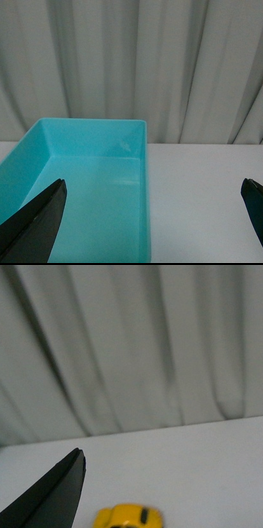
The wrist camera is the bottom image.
How do I reposition the tool tip sideways and up or down so it's aimed at the toy located at <128, 522> in millimetres?
Answer:
left by 47 and down by 267
Would the hand remain short of the toy located at <128, 522> following a 270 mm forward move along its axis? (yes/no)
Answer:
no
